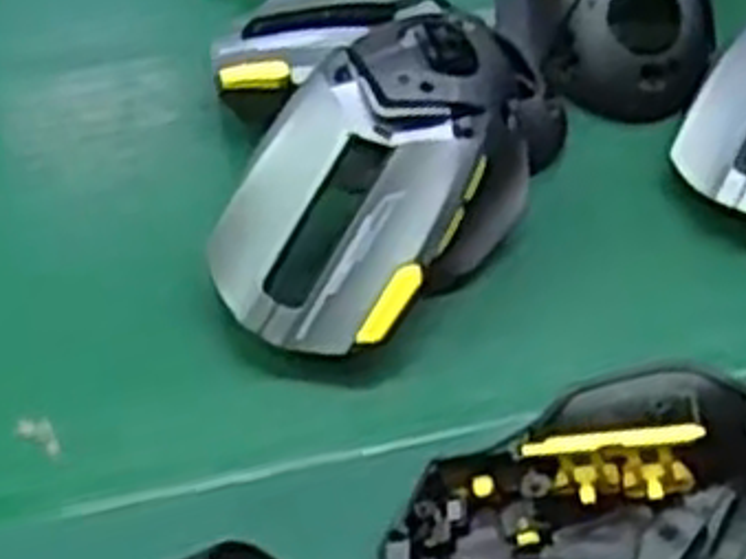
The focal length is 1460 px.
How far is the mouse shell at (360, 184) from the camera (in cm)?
44.4
